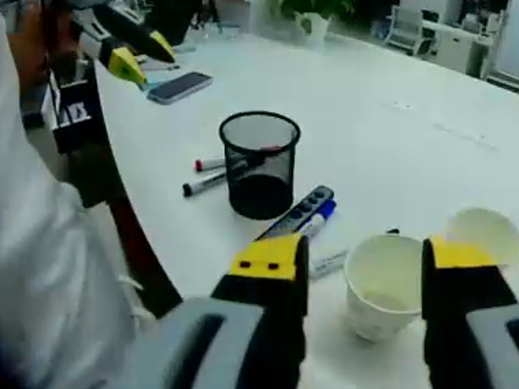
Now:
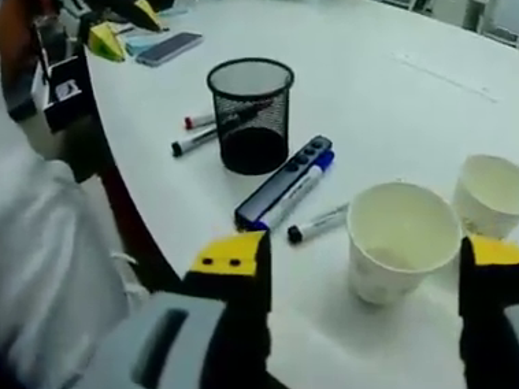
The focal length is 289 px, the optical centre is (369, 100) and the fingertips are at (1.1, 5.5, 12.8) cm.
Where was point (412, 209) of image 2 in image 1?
[406, 259]
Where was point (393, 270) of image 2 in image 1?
[387, 311]
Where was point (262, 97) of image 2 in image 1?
[270, 151]
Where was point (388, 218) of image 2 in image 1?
[382, 266]
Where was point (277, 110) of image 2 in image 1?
[283, 160]
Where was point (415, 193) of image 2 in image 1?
[410, 245]
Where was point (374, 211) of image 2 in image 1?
[371, 260]
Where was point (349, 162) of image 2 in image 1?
[350, 210]
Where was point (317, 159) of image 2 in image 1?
[319, 208]
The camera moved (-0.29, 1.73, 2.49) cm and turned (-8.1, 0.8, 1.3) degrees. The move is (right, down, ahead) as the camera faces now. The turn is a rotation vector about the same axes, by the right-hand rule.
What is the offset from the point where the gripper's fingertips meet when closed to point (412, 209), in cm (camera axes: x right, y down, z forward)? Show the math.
Match in image 1: (406, 259)
Lens distortion: too large to triangulate
Depth: about 20.2 cm
Right of the camera: about 3.2 cm
Down from the camera: about 8.1 cm
From the fingertips = (right, down, depth) - fingertips = (3.2, 8.1, 20.2) - (1.1, 5.5, 12.8) = (2.1, 2.6, 7.4) cm
Would the fingertips close on that exact spot? no
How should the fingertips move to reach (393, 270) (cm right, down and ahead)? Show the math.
Match in image 1: (387, 311)
Lens distortion: too large to triangulate
Depth: about 13.8 cm
Right of the camera: about 1.3 cm
Down from the camera: about 9.3 cm
From the fingertips = (right, down, depth) - fingertips = (1.3, 9.3, 13.8) - (1.1, 5.5, 12.8) = (0.2, 3.8, 1.0) cm
Would the fingertips close on that exact spot? no
